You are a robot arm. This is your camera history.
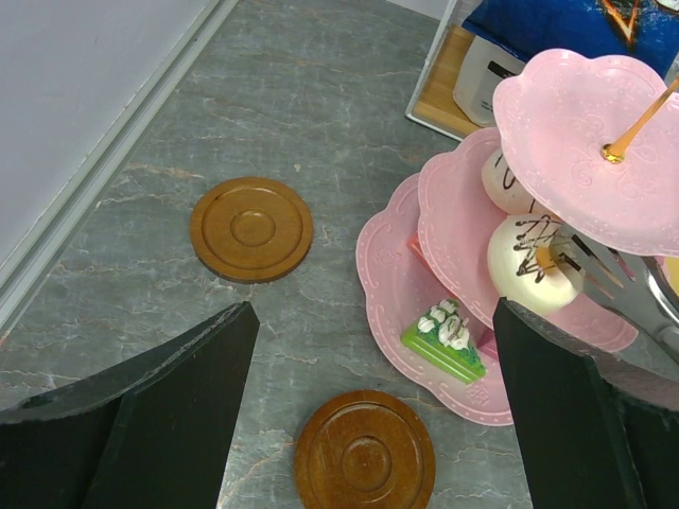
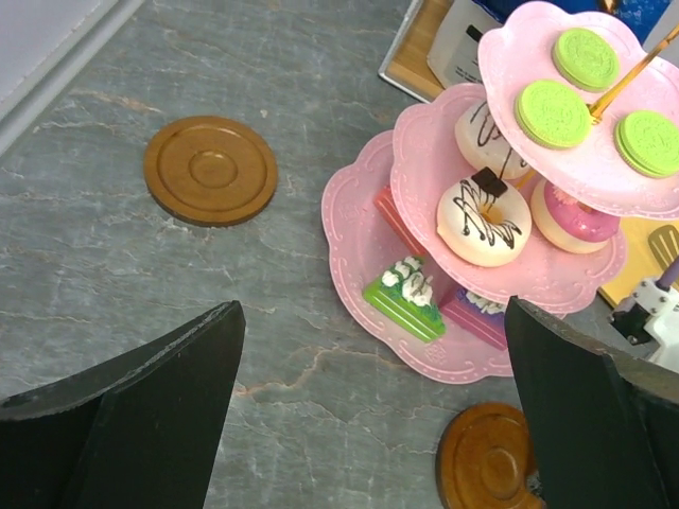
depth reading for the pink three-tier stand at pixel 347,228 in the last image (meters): 0.415
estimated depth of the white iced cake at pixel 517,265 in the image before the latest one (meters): 0.270
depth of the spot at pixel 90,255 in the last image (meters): 0.357
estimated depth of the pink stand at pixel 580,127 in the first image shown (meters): 0.270
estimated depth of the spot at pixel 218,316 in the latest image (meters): 0.128
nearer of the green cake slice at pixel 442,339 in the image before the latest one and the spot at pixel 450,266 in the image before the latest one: spot at pixel 450,266 in the image before the latest one
